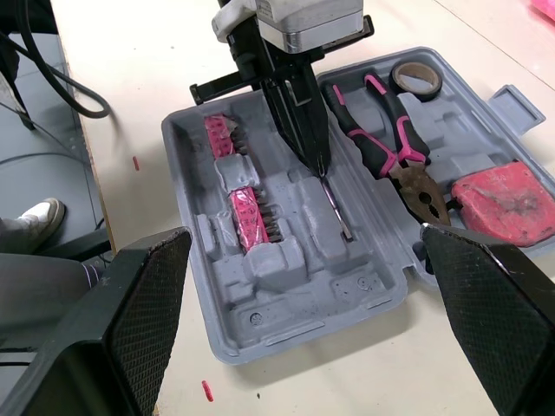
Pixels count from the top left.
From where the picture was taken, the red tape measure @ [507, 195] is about 22cm away.
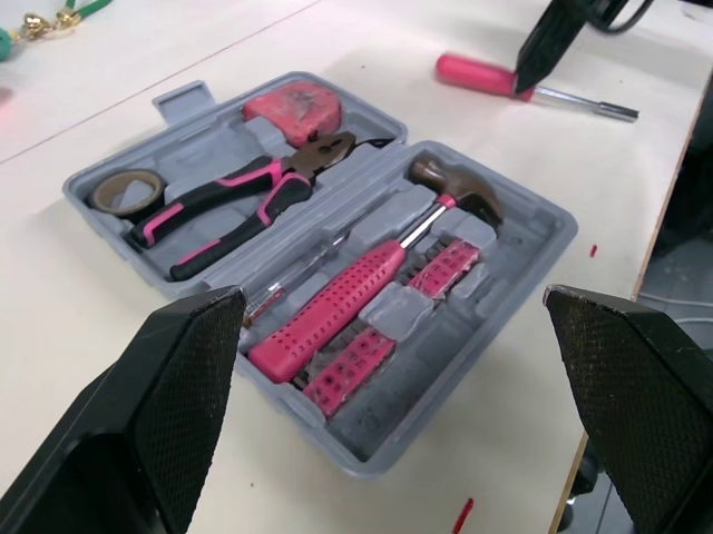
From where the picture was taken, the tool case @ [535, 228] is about 28cm away.
